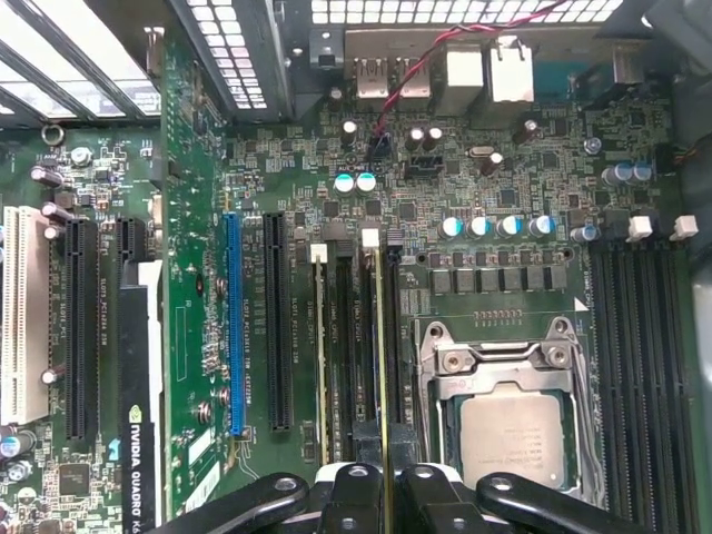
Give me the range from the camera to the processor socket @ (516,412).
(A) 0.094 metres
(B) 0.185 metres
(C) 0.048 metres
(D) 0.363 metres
(B) 0.185 metres
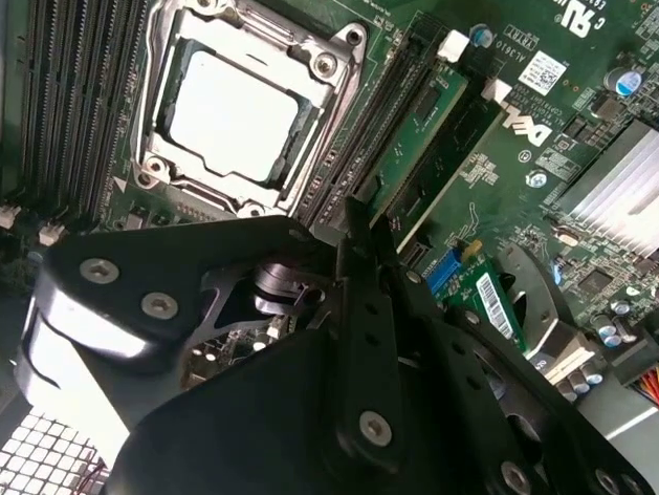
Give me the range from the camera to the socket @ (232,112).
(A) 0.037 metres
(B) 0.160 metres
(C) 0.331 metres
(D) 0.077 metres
(B) 0.160 metres
